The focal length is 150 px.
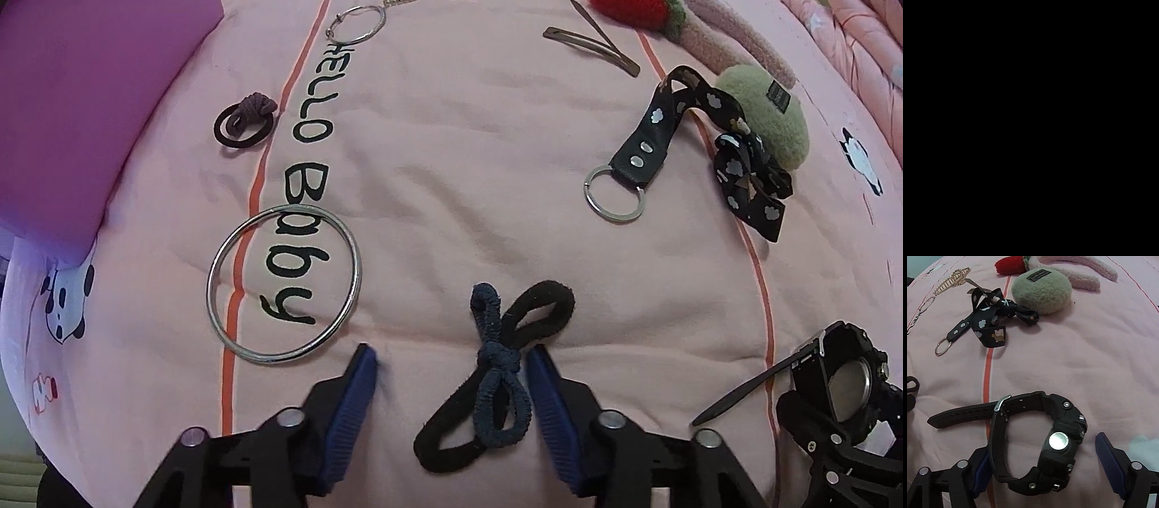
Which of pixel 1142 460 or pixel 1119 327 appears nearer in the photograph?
pixel 1142 460

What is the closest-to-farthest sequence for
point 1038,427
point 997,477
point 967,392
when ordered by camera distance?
1. point 997,477
2. point 1038,427
3. point 967,392

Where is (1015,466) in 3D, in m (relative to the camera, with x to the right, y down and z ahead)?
(-0.015, 0.065, 0.099)

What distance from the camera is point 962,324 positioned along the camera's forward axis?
17.2cm

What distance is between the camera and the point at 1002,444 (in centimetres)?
9.9

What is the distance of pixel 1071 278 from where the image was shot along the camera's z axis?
0.551 feet

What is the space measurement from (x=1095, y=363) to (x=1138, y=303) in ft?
0.529

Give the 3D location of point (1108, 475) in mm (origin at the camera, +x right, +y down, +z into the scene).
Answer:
(48, 60, 71)

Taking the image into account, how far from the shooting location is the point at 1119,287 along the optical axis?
0.600 ft

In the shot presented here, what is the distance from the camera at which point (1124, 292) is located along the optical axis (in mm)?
177

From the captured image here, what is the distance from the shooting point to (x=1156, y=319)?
150mm

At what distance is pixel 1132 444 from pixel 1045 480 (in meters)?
0.083

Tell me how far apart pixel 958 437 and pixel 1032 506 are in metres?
0.087

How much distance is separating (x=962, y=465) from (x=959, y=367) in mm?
107

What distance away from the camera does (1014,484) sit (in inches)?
2.65

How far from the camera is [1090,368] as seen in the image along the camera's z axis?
126 millimetres

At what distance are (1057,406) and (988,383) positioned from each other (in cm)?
7.2

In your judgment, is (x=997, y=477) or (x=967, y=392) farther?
(x=967, y=392)

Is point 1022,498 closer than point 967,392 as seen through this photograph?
Yes

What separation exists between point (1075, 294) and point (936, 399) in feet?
0.712

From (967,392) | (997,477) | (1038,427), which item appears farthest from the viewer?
(967,392)

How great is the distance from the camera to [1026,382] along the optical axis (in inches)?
5.01

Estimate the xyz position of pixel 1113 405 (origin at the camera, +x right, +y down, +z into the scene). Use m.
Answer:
(0.068, 0.018, 0.110)
